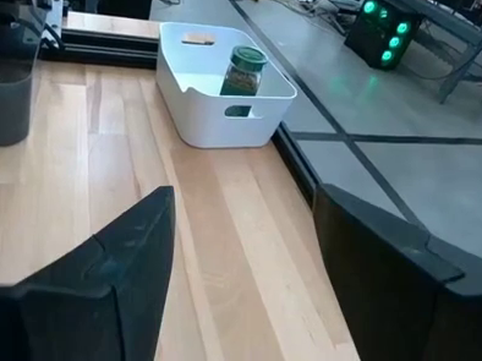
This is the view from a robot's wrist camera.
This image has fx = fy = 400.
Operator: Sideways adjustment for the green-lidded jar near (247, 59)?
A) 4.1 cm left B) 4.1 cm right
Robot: B
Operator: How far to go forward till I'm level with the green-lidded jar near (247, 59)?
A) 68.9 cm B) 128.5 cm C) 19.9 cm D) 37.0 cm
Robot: D
